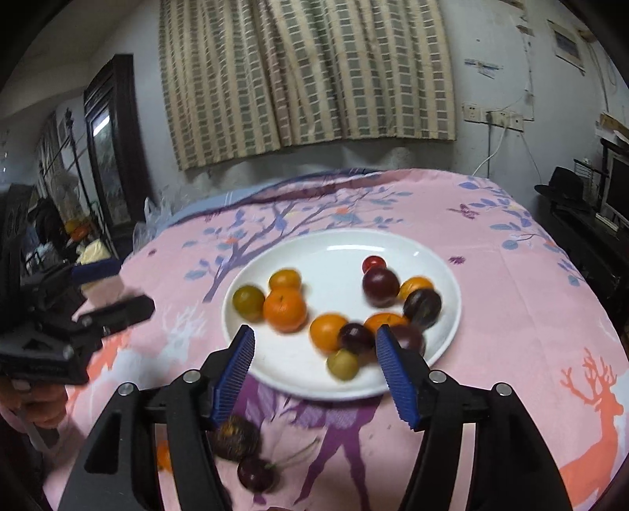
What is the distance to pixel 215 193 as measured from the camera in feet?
4.275

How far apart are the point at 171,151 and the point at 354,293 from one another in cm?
152.3

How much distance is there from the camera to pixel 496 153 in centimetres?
80.1

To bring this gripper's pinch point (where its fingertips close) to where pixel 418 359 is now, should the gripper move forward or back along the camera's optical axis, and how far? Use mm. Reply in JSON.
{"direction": "back", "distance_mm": 44}

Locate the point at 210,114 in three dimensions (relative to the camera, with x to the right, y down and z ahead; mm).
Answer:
(-550, -795, 986)

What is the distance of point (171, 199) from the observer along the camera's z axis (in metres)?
1.168

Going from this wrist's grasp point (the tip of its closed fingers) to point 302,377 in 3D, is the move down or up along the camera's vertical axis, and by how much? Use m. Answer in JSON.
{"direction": "down", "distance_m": 0.059}

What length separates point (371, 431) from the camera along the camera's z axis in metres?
0.153

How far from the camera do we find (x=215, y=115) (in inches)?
39.34

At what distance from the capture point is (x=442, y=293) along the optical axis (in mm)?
237

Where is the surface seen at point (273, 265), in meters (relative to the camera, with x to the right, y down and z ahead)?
(-0.059, -0.004, 0.328)

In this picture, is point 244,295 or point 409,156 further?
point 409,156

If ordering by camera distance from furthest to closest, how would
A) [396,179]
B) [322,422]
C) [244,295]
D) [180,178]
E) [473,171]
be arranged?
[180,178] → [473,171] → [396,179] → [244,295] → [322,422]

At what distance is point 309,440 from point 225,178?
134.7 cm

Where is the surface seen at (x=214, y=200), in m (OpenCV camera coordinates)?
(-0.285, -0.190, 0.617)

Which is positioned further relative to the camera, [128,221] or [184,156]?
[128,221]

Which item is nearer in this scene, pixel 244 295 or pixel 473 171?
pixel 244 295

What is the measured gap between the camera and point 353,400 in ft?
0.586

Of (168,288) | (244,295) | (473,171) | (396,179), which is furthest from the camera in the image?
(473,171)

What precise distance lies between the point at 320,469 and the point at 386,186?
610 millimetres

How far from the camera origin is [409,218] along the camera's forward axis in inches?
16.90

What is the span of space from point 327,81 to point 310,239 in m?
0.820

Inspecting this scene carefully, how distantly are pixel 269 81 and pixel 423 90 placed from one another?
0.636 m

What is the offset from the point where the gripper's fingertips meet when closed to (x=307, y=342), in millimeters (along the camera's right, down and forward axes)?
(-9, 37, 102)

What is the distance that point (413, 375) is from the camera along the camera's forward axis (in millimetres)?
76

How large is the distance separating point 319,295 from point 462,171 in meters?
1.045

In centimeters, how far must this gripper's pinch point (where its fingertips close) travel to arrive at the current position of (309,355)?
10.0
